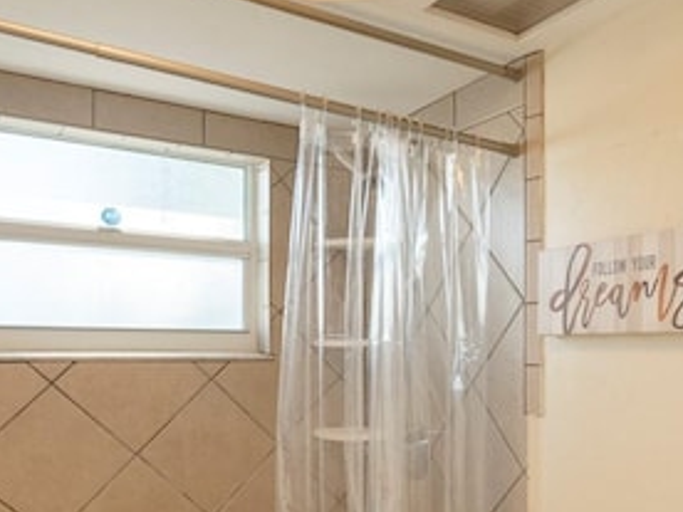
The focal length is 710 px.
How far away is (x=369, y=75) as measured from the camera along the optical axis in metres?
1.99

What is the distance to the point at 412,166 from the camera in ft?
5.71

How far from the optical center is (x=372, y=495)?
1656 millimetres

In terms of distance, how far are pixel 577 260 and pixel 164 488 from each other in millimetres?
1382

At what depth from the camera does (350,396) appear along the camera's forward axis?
5.60 feet

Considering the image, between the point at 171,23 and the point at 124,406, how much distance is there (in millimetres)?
1061

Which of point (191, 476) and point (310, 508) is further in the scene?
point (191, 476)

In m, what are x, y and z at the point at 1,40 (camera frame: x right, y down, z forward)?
(-0.79, -0.50, 1.89)

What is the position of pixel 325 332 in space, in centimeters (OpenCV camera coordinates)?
(-3, 19, 170)

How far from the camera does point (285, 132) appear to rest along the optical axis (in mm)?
2423

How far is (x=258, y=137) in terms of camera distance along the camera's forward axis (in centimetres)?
238

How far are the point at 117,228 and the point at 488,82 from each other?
119 cm

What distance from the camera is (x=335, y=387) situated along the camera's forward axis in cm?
174

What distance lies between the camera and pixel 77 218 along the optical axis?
224 centimetres

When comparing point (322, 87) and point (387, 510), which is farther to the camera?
point (322, 87)

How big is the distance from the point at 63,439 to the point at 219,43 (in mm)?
1145

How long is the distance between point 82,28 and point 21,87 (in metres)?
0.41

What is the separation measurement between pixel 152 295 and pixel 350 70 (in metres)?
0.93

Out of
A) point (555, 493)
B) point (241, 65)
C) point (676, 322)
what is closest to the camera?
point (676, 322)

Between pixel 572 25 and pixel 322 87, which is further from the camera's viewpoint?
pixel 322 87

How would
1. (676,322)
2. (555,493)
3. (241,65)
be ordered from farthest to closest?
(241,65)
(555,493)
(676,322)

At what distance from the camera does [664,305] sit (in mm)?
1324

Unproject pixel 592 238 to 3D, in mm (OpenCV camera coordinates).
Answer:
(582, -38, 1565)
